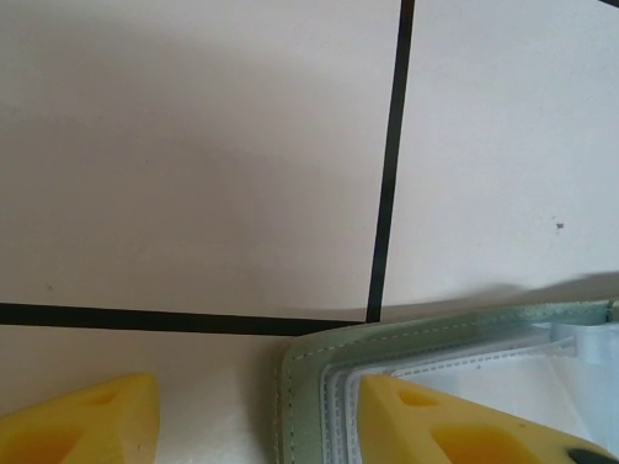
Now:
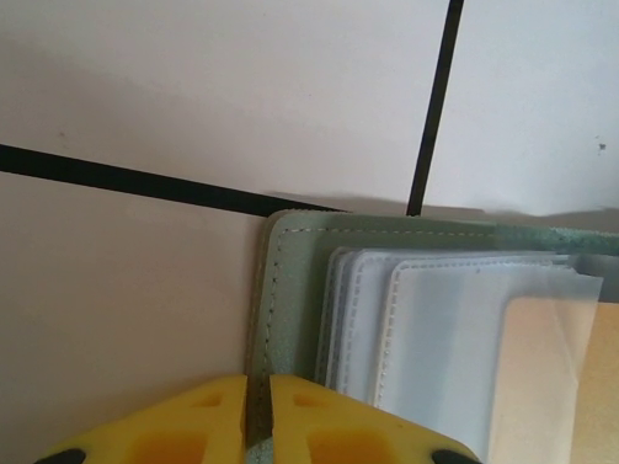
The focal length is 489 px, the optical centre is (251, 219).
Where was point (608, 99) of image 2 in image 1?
[559, 181]
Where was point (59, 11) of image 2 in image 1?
[43, 191]
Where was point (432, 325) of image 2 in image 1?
hidden
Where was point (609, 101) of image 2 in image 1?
[561, 183]
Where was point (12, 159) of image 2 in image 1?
[12, 313]
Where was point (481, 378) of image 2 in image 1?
hidden
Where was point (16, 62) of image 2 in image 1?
[11, 236]
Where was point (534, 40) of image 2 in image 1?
[475, 141]
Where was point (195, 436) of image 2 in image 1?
on the gripper
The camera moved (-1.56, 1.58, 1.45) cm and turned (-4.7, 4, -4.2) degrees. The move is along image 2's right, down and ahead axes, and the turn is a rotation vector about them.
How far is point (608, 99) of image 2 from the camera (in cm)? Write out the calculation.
Same point in image 1: (559, 181)
Lens distortion: small
Corrected for the turn = (559, 181) rotated by (4.7, -4, 4.2) degrees = (519, 163)
Parallax in x = 519 - 608 = -89 px
Pixels from centre = 519 - 251 = 268 px
Depth = (focal length · move right - pixels from centre · move ahead) / parallax = (489 · (-1.56) - 268 · 1.45) / (-89) = (-762.84 - 388.6) / (-89) = -1151.44 / (-89) = 12.9 cm
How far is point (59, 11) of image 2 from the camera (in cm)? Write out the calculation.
Same point in image 1: (43, 191)
Lens distortion: small
Corrected for the turn = (43, 191) rotated by (4.7, -4, 4.2) degrees = (3, 132)
Parallax in y = 132 - 11 = 121 px
Pixels from centre = 132 - 219 = -87 px
Depth = (focal length · move down - pixels from centre · move ahead) / parallax = (489 · 1.58 - (-87) · 1.45) / 121 = (772.62 - (-126.15)) / 121 = 898.77 / 121 = 7.4 cm
